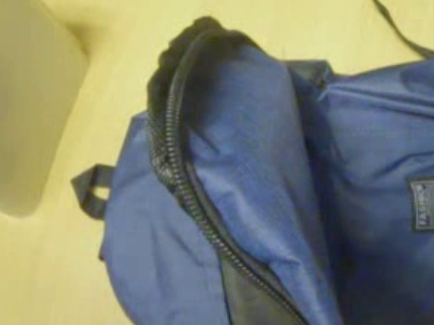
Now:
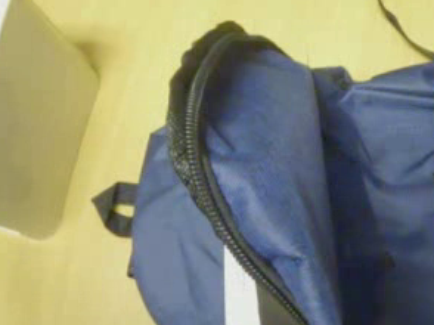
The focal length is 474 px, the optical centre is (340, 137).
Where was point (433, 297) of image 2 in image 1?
[400, 303]
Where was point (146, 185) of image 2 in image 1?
[123, 168]
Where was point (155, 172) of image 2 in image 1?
[133, 155]
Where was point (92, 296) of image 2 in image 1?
[63, 276]
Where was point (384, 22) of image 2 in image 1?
[377, 16]
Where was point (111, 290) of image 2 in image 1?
[82, 271]
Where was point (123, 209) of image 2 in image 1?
[99, 191]
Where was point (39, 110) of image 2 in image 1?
[22, 90]
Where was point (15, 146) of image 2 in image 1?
out of view
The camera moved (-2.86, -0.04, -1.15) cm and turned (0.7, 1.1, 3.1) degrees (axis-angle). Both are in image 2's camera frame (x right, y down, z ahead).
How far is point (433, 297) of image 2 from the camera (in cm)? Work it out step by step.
Same point in image 1: (400, 303)
Lens distortion: too large to triangulate
Depth ≈ 35.5 cm
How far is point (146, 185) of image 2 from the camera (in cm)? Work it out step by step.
Same point in image 1: (123, 168)
Lens distortion: too large to triangulate
Depth ≈ 43.2 cm
